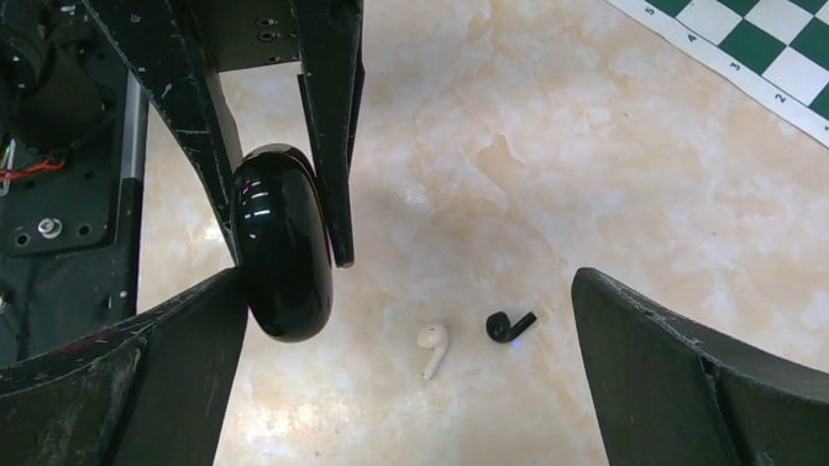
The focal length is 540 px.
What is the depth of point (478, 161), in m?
0.363
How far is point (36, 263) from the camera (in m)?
0.341
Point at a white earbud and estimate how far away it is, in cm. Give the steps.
Position in the image: (431, 334)
Edge pixels: (433, 324), (433, 375)
Size in the image = 375 - 324 = 51 px
True size ≈ 2.9 cm
Distance from the camera = focal length * true size / size in the image = 540 * 2.9 / 51 = 30.7 cm
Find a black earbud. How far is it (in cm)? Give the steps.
Position in the image: (504, 334)
Edge pixels: (486, 327), (526, 327)
Size in the image = 526 - 486 = 40 px
True size ≈ 2.5 cm
Distance from the camera = focal length * true size / size in the image = 540 * 2.5 / 40 = 33.8 cm
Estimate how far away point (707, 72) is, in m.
0.383
